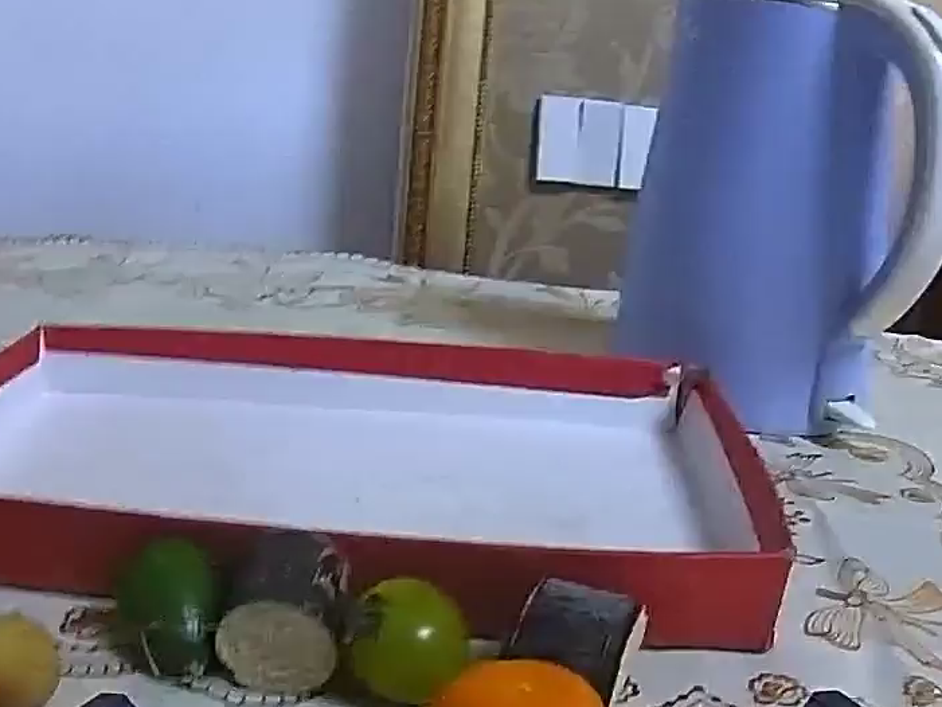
Input: Making a collage where they overlap and the real depth order is kept, which of the green tomato at [403, 649] or the blue kettle goes behind?
Output: the blue kettle
Input: If I want a cropped picture showing the blue kettle without the green tomato at [403, 649], should I cut from the right or left side?
Output: left
Input: Which direction should the green tomato at [403, 649] be nudged, right or left, to bring it sideways toward the blue kettle in the picture?
Output: right
Input: If the arm drove the camera straight at either of the blue kettle or the green tomato at [403, 649] at the same speed, which would leave less time to stop before impact?
Output: the green tomato
Input: Starting a slow downward pan at the top of the picture, which would a viewer see before the other: the blue kettle or the green tomato at [403, 649]?
Output: the blue kettle
